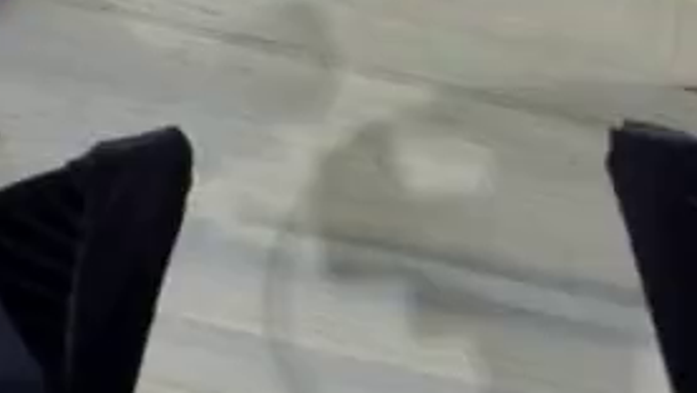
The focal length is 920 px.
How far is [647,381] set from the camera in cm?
49.9

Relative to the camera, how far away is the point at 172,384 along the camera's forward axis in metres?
0.502

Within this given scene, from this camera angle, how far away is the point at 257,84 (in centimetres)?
48.6

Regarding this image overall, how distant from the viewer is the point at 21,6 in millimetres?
484

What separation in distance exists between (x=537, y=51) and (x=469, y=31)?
3.8 centimetres

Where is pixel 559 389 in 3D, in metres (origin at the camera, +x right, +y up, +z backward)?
(0.113, -0.101, -0.500)

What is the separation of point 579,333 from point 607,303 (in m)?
0.022

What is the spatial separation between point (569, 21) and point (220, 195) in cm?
20.7

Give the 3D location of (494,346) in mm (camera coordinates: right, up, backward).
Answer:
(78, -79, -498)

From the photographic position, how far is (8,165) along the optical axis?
0.492 metres

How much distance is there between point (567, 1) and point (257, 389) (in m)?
0.263

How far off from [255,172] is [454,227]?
0.358 feet

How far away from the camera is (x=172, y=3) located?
48.3 cm

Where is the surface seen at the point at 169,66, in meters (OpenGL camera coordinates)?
(-0.094, 0.069, -0.486)

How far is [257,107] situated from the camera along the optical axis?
48.7cm

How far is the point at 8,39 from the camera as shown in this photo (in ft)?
1.593

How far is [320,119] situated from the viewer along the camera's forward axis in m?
0.487
